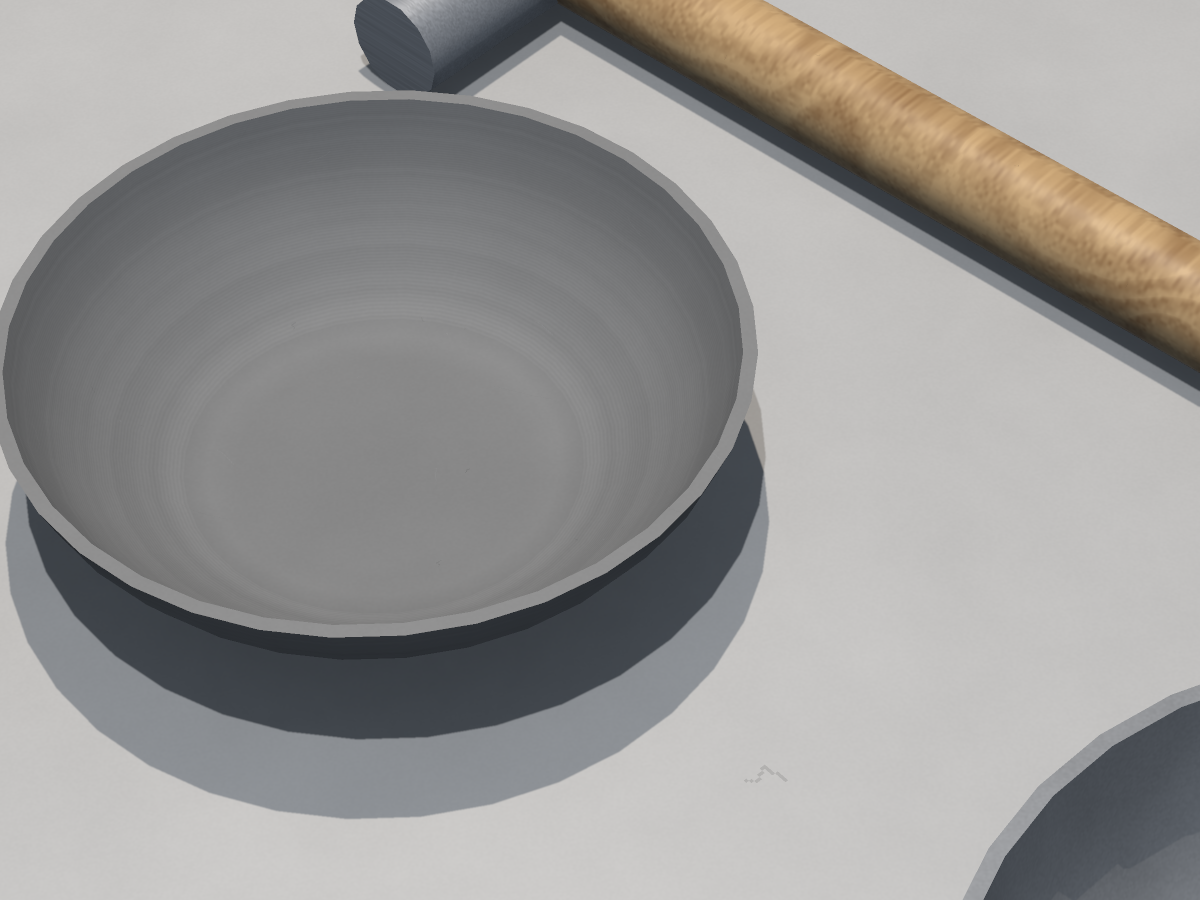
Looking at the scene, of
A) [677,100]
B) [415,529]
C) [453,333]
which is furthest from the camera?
[677,100]

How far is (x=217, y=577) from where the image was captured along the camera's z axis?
0.58 metres

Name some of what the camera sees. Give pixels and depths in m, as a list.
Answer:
- bowl (374, 371): 0.624 m

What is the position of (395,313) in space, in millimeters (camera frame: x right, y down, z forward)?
(-45, -30, 635)

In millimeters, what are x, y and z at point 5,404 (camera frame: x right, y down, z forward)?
(-117, -9, 568)

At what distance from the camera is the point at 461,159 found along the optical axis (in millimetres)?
634

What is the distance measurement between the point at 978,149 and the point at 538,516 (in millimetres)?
134

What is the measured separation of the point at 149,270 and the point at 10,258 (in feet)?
0.17

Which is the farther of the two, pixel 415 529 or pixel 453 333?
pixel 453 333

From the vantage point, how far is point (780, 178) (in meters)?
0.67

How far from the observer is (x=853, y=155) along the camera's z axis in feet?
2.16

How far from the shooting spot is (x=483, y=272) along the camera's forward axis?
0.64 meters

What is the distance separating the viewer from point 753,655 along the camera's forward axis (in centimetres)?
57.6

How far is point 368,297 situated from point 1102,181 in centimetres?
17.4

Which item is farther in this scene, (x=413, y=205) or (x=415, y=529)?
(x=413, y=205)

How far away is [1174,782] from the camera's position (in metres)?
0.50

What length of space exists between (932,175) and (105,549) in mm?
206

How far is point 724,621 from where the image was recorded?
22.92 inches
